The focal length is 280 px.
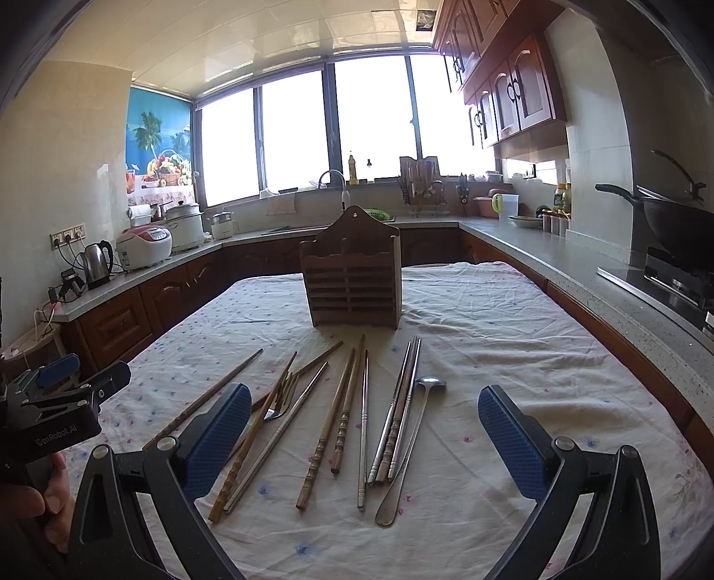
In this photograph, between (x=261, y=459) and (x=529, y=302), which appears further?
(x=529, y=302)

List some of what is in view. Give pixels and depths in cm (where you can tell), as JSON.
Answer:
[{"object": "fork", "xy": [280, 399], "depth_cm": 26.8}, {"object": "flowered tablecloth", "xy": [491, 338], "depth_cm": 34.0}, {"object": "wooden slatted utensil holder", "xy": [352, 277], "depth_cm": 38.8}, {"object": "metal spoon", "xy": [408, 441], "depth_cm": 20.7}, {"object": "wok", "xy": [673, 219]}]

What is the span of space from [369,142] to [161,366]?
203.6cm

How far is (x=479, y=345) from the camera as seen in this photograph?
1.082ft

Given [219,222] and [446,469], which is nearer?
[446,469]

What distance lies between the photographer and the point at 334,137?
71.64 inches

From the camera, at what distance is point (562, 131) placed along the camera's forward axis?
27.43 inches

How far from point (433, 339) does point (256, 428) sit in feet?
0.816

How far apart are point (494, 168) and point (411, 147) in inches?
26.00

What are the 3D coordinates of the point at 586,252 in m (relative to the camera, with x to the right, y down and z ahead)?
(0.639, -0.150, 0.577)

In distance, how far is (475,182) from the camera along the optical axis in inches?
65.77

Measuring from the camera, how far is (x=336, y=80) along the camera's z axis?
164.0cm

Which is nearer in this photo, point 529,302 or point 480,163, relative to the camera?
point 529,302

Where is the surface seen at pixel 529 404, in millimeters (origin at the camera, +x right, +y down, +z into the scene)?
(160, 95, 216)

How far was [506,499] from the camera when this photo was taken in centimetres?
13.6

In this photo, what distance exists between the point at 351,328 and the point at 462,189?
5.117 ft

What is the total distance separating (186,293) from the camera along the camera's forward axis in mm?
1225

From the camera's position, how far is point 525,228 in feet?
3.449
